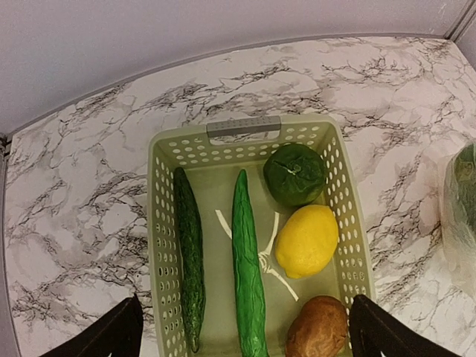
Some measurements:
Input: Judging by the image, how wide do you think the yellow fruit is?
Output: Roughly 7.8 centimeters.
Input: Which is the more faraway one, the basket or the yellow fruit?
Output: The basket is the farther one.
